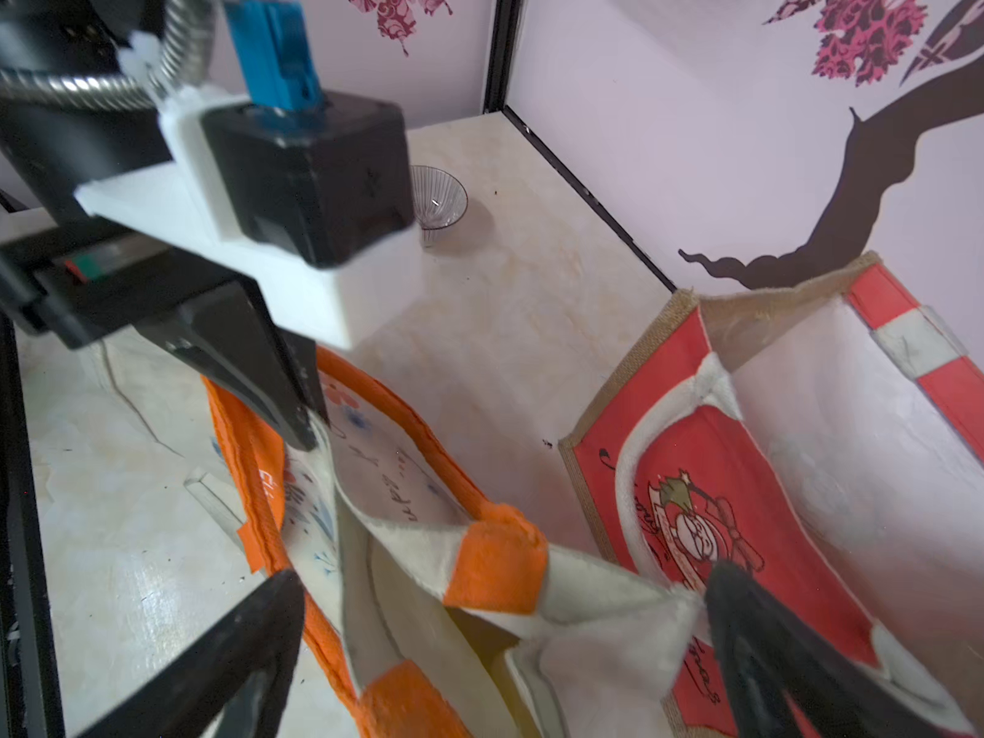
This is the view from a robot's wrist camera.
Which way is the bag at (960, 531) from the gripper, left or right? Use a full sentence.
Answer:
With respect to the fingers, the bag at (960, 531) is located on the right.
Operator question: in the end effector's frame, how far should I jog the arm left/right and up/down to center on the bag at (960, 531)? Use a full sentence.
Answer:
To line the gripper up with the bag at (960, 531) in its own frame, it should move 302mm right and 134mm down.
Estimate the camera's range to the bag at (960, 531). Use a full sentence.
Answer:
The depth of the bag at (960, 531) is 276mm.
